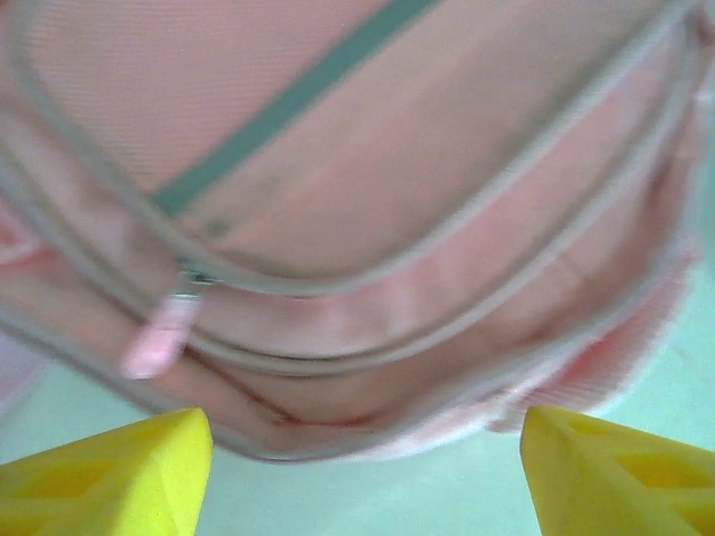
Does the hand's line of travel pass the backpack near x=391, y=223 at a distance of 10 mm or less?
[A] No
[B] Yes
A
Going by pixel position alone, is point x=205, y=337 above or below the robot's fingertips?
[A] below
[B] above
B
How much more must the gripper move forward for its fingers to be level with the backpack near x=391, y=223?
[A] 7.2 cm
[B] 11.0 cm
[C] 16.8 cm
A
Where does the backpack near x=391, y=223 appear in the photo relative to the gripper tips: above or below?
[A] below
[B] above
B
